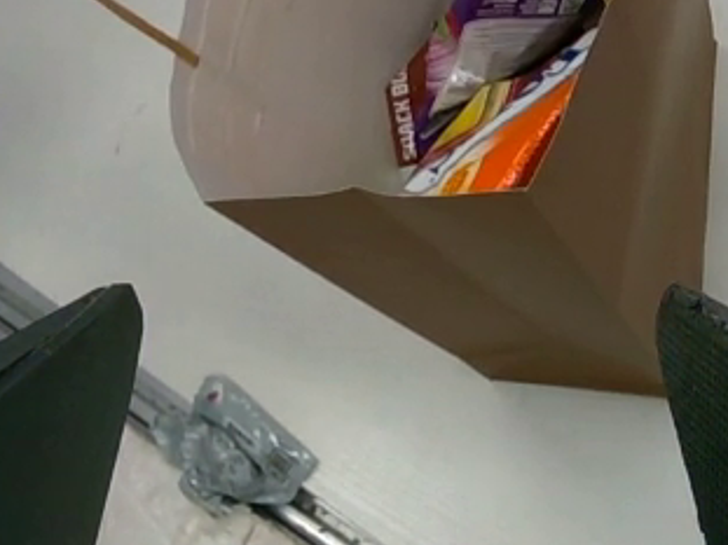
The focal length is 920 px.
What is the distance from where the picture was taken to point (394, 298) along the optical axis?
373 mm

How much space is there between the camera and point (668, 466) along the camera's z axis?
47.1cm

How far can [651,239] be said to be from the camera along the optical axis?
35.7 centimetres

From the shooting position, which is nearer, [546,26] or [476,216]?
[476,216]

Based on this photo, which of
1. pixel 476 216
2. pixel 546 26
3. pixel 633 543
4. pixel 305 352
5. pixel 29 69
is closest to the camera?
pixel 476 216

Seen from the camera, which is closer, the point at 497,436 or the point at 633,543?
the point at 633,543

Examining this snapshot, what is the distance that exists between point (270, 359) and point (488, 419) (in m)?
0.14

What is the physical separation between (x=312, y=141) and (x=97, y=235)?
1.106ft

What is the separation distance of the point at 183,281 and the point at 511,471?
25.2cm

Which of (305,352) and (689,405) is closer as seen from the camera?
(689,405)

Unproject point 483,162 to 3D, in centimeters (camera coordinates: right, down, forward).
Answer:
(4.0, -3.7, 30.3)

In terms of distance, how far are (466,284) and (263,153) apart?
90 mm

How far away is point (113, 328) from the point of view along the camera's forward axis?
0.14 meters

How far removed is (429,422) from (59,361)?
0.42 metres

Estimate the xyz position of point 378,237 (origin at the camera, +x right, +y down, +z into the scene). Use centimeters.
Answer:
(0.5, -1.2, 30.4)

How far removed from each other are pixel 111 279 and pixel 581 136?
44.9 cm

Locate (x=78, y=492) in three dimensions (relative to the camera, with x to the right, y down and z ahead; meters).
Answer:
(-0.038, 0.029, 0.127)

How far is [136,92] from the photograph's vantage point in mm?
685

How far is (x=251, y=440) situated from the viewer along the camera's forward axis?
56.1 cm

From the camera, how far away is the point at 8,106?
0.74 m

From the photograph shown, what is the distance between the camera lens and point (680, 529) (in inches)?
18.18

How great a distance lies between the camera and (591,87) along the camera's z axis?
10.29 inches

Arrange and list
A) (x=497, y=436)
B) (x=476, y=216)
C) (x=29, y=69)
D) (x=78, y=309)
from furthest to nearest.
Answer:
1. (x=29, y=69)
2. (x=497, y=436)
3. (x=476, y=216)
4. (x=78, y=309)
